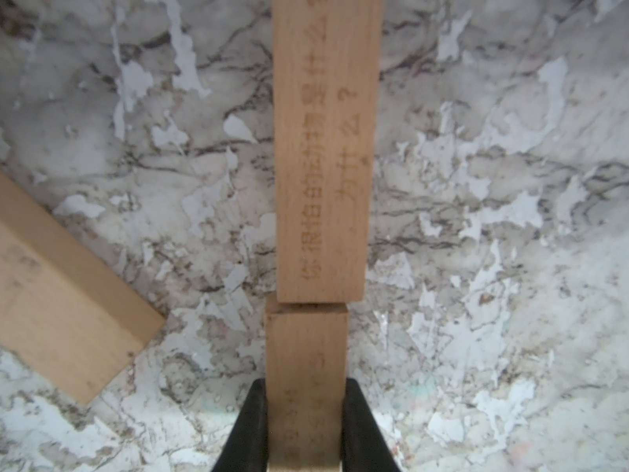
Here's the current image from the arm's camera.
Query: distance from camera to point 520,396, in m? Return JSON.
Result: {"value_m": 0.110}
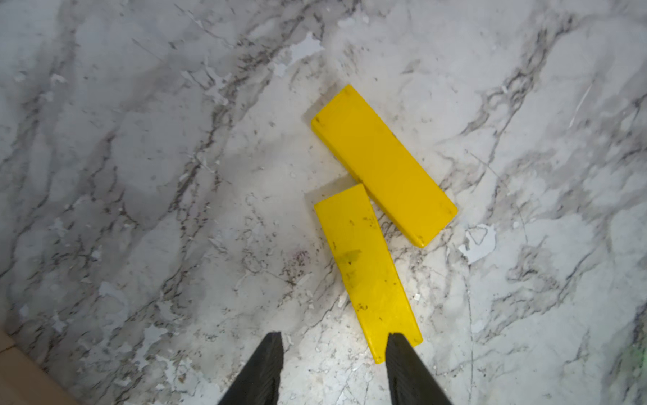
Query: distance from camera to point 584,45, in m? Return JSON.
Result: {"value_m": 0.153}
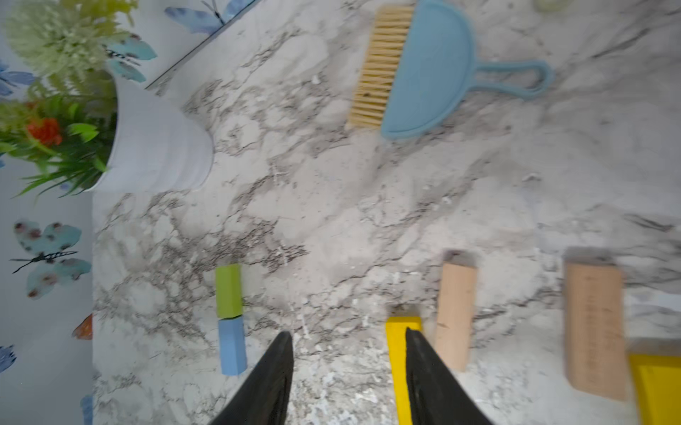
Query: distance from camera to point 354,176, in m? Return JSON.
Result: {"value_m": 0.248}
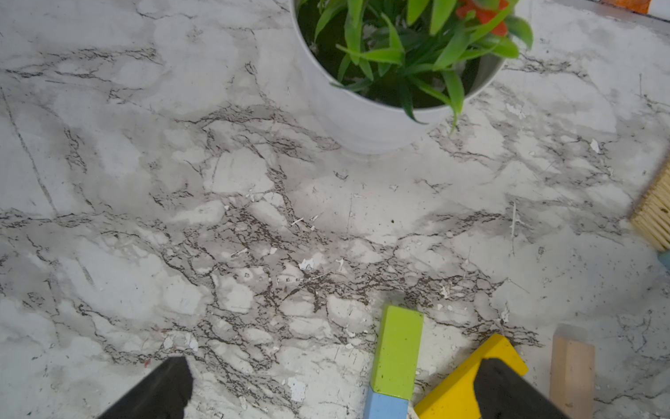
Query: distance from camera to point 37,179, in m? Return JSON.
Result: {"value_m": 0.242}
